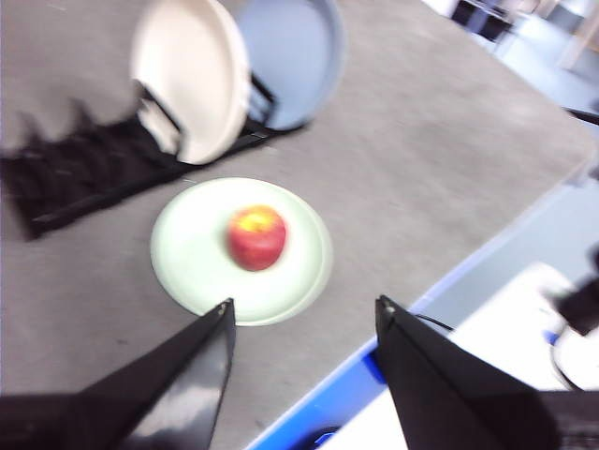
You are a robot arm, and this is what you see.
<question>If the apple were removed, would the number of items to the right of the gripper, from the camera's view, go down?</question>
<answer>no</answer>
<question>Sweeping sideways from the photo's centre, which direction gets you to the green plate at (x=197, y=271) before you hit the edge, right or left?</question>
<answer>left</answer>
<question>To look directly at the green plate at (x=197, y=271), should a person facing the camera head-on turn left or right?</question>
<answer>right</answer>
